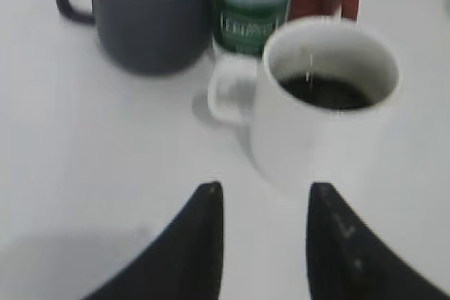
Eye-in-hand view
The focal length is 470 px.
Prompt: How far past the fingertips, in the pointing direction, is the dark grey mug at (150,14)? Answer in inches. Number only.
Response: 8.6

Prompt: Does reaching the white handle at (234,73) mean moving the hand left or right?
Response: left

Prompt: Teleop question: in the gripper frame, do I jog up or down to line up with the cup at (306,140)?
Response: down

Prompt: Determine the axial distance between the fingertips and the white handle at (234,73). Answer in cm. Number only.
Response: 17.0

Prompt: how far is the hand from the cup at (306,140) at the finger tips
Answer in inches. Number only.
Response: 5.8

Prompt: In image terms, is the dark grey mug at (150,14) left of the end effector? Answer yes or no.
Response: yes

